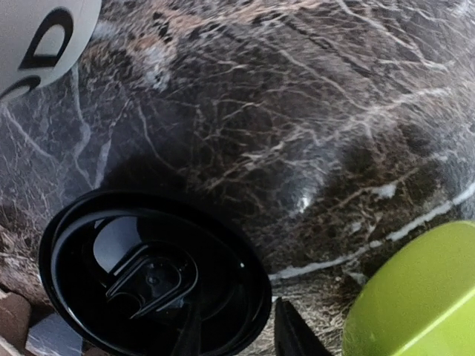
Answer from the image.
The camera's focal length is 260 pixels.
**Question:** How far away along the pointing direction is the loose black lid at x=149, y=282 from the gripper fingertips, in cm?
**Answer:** around 0.7 centimetres

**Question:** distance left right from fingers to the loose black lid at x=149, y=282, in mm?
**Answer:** 36 millimetres left

